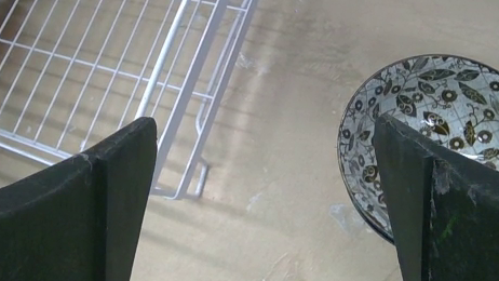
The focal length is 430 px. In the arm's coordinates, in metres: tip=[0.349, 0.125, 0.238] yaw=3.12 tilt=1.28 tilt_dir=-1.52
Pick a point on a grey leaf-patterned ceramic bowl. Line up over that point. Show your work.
Grey leaf-patterned ceramic bowl: at (456, 99)
Where the gripper would land: (332, 195)
Error right in the picture ≈ 0.093 m
Error up in the picture ≈ 0.050 m
Picture right, in the arm's axes = (cos(yaw), sin(yaw)) = (cos(3.12), sin(3.12)) = (-1.000, 0.022)
Picture up, in the arm's axes = (-sin(yaw), cos(yaw)) = (-0.022, -1.000)
Move = error right · picture right + error up · picture up = 0.093 · (-1.000, 0.022) + 0.050 · (-0.022, -1.000) = (-0.094, -0.048) m
Target = tip + move = (0.349, 0.125) + (-0.094, -0.048) = (0.255, 0.077) m
Length of the move = √((-0.094)² + (-0.048)²) = 0.106 m
Lined up before the move (within 0.02 m)? 0.106 ≥ 0.02, so no
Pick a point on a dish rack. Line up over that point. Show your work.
Dish rack: at (122, 16)
Where the gripper would land: (332, 195)
Error right in the picture ≈ -0.217 m
Error up in the picture ≈ 0.197 m
Picture right, in the arm's axes = (cos(yaw), sin(yaw)) = (cos(3.12), sin(3.12)) = (-1.000, 0.022)
Picture up, in the arm's axes = (-sin(yaw), cos(yaw)) = (-0.022, -1.000)
Move = error right · picture right + error up · picture up = -0.217 · (-1.000, 0.022) + 0.197 · (-0.022, -1.000) = (0.213, -0.202) m
Target = tip + move = (0.349, 0.125) + (0.213, -0.202) = (0.562, -0.077) m
Length of the move = √(0.213² + (-0.202)²) = 0.294 m
Lined up before the move (within 0.02 m)? 0.294 ≥ 0.02, so no
